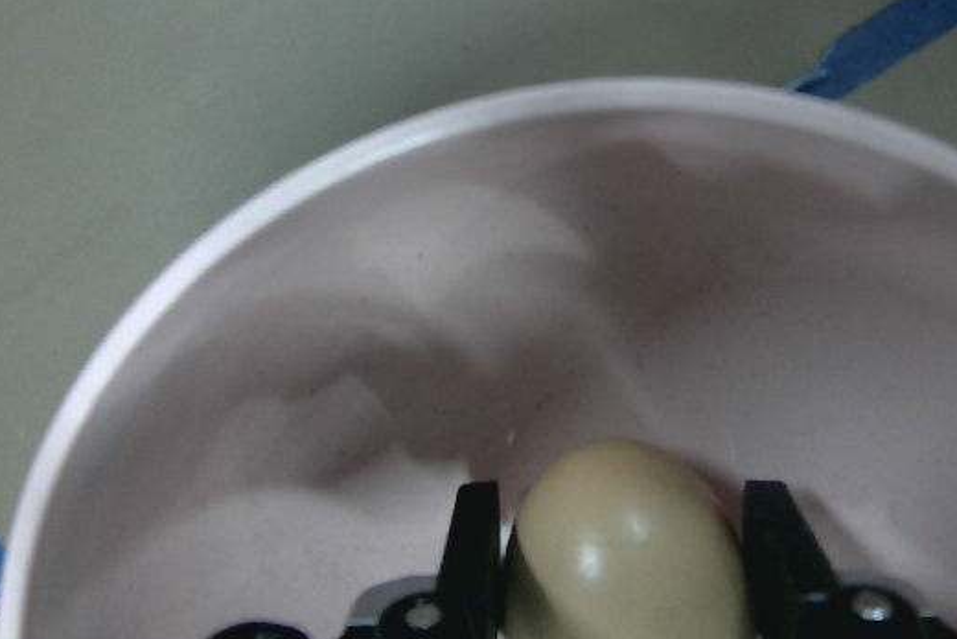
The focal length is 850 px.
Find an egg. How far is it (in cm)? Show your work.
Position in the image: (624, 557)
Endpoints: (507, 554), (738, 554)
Apparent size = 738 - 507 = 231 px
Physical size: about 3.7 cm
Distance = focal length * physical size / apparent size = 850 * 3.7 / 231 = 13.6 cm
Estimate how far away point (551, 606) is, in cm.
12.7
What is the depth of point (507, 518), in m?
0.158
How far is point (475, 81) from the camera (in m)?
0.158
